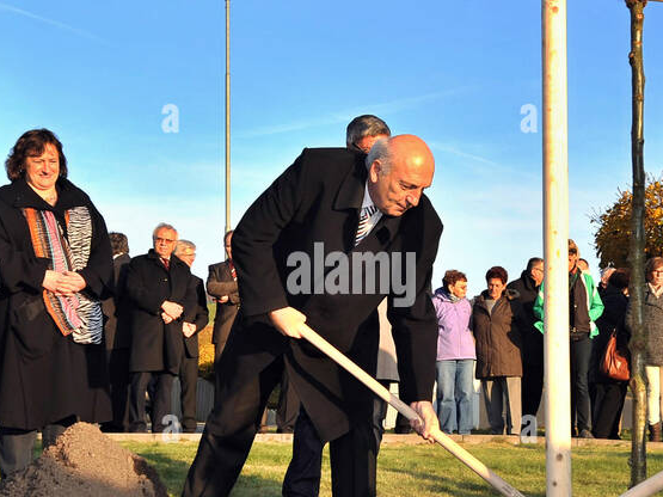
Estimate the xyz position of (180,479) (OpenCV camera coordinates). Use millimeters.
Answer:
(-967, 1486, 7067)

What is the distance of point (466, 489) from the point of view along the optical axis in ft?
24.1

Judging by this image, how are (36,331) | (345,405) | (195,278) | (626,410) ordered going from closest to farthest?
1. (345,405)
2. (36,331)
3. (195,278)
4. (626,410)

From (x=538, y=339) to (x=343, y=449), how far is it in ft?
25.3

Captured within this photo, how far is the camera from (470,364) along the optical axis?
1177cm

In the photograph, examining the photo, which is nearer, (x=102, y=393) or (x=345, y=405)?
(x=345, y=405)

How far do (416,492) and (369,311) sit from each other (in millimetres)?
2524

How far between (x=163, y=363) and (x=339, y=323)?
19.8 feet

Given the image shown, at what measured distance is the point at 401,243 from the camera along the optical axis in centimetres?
483

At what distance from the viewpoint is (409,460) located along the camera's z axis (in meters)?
8.62

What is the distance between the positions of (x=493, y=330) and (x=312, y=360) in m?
7.18

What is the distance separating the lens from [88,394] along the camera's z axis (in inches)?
241

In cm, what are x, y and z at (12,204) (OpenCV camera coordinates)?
(-173, -23, 611)

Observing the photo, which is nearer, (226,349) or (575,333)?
(226,349)

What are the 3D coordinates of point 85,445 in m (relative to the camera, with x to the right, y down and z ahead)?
(-0.91, 0.73, 4.08)

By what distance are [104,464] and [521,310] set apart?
29.0 feet

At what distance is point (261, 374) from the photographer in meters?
4.98

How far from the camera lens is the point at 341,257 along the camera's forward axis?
15.6 feet

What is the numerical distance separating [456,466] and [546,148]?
5028 millimetres

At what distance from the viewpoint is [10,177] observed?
6.31 metres

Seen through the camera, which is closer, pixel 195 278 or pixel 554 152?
pixel 554 152

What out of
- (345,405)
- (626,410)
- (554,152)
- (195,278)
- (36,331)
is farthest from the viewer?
(626,410)

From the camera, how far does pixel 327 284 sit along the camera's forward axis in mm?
4792
